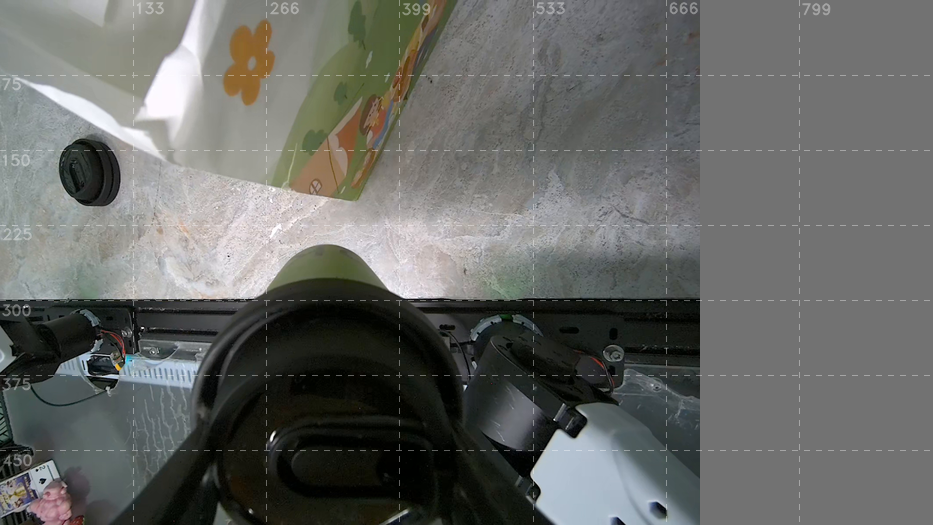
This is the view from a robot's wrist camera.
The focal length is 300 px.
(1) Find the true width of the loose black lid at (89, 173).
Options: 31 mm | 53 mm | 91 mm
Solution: 91 mm
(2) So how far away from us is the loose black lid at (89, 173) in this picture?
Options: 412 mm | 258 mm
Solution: 412 mm
